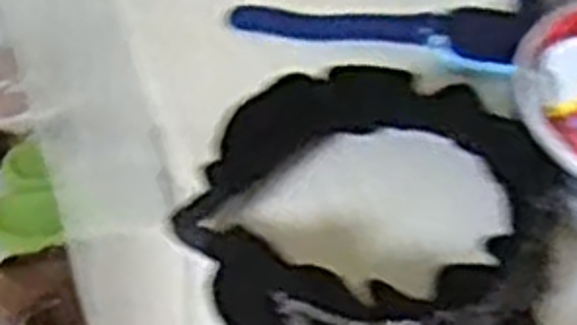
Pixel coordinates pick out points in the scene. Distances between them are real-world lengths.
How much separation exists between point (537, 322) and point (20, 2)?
1475 millimetres

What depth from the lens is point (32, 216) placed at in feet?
5.542

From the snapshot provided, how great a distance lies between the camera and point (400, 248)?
1.835 feet

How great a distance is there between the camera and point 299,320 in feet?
1.673

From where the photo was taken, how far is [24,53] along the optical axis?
1889mm

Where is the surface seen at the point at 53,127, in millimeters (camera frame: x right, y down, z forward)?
(-322, -48, 1708)

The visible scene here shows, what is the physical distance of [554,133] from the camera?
555 mm

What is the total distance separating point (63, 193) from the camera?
1.670 meters

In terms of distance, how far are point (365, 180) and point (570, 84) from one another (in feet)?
0.323

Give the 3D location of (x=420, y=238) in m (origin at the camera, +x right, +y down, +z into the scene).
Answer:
(0.057, 0.033, 0.558)

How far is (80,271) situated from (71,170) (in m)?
0.138

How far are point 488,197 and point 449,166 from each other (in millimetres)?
25

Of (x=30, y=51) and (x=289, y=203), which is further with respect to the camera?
(x=30, y=51)

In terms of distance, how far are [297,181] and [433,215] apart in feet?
0.205

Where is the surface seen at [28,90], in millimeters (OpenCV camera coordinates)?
(-390, -109, 1863)

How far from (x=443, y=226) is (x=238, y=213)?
0.089 m

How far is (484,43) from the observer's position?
0.627 metres

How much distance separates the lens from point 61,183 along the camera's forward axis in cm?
167.7

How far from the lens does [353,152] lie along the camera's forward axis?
1.924 ft
